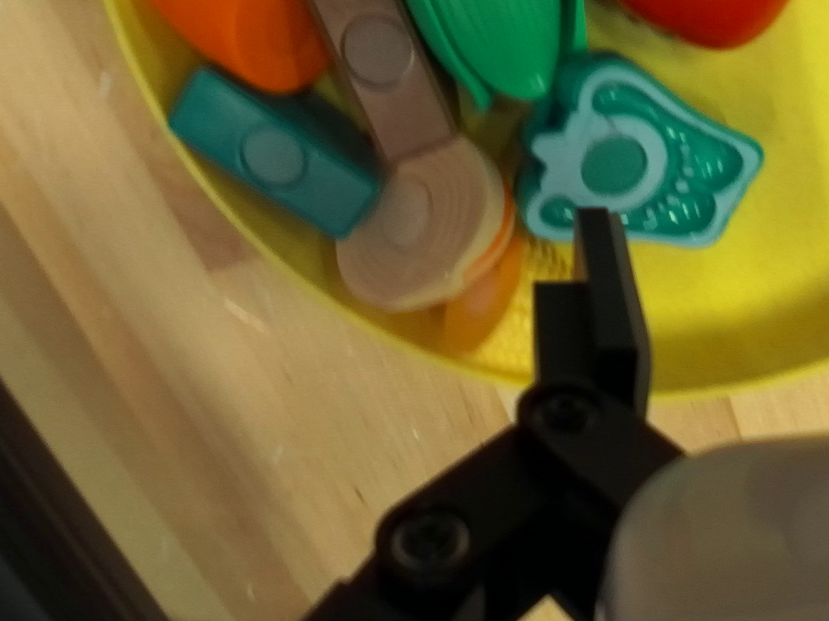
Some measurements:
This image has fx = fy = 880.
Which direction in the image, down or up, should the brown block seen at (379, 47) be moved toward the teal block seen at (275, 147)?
down
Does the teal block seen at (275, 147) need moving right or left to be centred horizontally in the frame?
right
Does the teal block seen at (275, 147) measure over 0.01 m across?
Yes.
